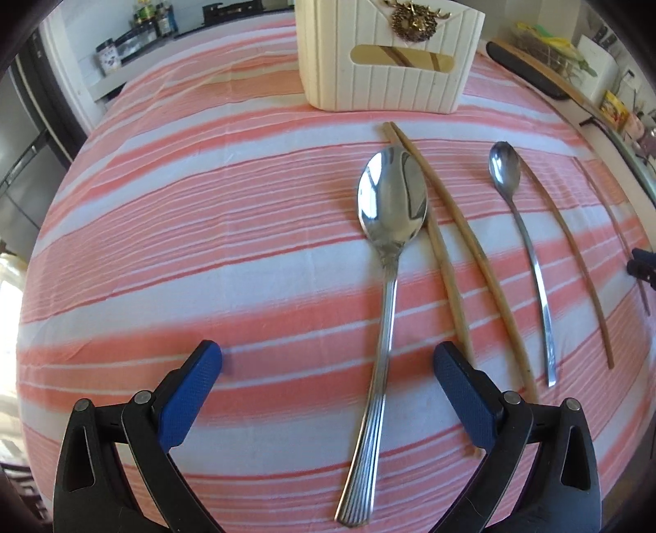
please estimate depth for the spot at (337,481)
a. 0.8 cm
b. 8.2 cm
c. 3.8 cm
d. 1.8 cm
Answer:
b
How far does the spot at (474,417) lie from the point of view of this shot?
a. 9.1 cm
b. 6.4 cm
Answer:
b
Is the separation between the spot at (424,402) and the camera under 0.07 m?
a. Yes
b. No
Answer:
b
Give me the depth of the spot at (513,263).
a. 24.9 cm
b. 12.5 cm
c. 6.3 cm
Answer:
b
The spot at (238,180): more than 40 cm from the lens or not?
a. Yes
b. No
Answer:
b
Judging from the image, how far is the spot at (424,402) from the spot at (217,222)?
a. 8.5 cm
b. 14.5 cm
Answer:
b
